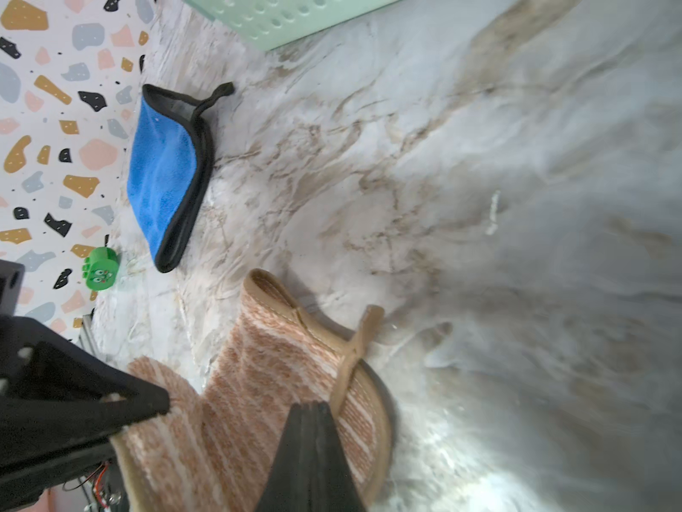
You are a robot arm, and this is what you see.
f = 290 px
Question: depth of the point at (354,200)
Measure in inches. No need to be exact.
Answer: around 7 in

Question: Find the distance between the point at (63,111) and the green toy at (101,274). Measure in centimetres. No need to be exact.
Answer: around 30 cm

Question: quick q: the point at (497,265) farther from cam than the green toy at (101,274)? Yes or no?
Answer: no

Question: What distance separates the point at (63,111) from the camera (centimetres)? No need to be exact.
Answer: around 47 cm

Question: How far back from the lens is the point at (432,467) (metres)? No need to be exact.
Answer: around 0.13 m

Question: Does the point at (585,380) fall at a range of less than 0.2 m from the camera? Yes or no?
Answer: yes

